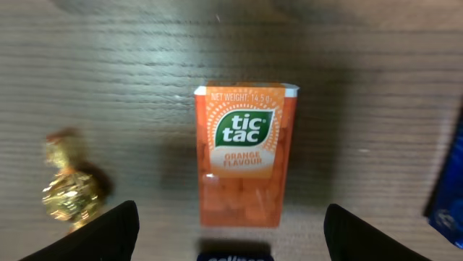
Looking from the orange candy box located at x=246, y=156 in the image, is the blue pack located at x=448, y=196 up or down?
Down.
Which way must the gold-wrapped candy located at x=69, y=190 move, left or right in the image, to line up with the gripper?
Right.
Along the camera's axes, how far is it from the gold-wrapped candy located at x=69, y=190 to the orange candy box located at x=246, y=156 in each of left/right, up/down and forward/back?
Right 0.075m, up 0.015m and back 0.006m.
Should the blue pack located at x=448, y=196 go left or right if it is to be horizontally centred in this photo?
Left.
